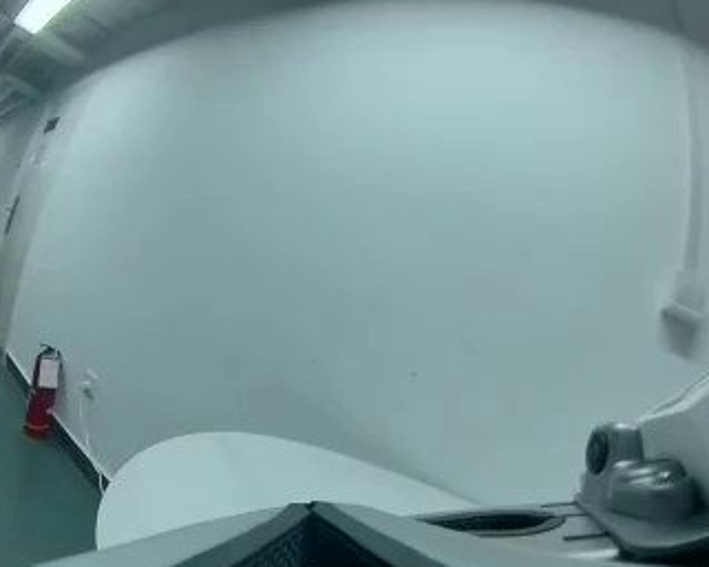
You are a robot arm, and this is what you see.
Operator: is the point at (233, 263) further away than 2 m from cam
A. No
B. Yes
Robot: A
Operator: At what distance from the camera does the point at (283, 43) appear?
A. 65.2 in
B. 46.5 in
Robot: B
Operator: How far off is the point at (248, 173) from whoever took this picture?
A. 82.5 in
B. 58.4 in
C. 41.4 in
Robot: C
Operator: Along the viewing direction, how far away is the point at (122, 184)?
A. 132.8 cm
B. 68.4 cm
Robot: A
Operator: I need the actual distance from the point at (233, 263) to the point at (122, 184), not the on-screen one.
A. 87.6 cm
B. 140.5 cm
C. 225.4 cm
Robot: A
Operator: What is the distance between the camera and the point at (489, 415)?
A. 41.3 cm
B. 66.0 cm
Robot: B
